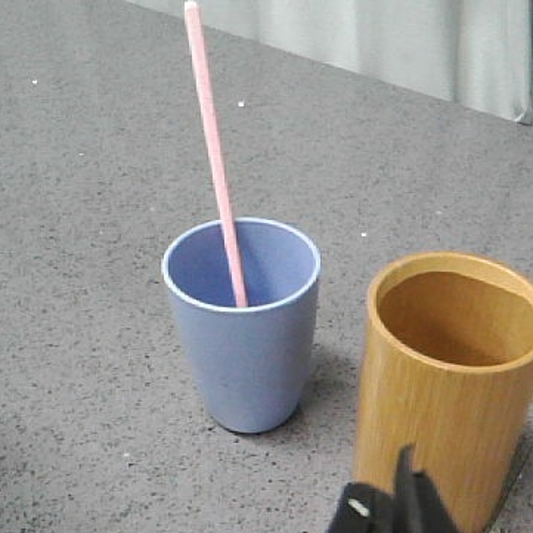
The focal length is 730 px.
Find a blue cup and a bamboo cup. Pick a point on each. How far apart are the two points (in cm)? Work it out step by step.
Blue cup: at (248, 353), depth ≈ 35.9 cm
Bamboo cup: at (461, 328), depth ≈ 36.6 cm
Gap across the image ≈ 10.7 cm
Depth gap = 36.6 − 35.9 = 0.7 cm
Total distance = √(gap across the image² + depth gap²) = √(10.7² + 0.7²) = 10.7 cm
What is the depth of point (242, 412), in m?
0.398
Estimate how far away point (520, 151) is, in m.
0.707
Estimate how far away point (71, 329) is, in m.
0.474
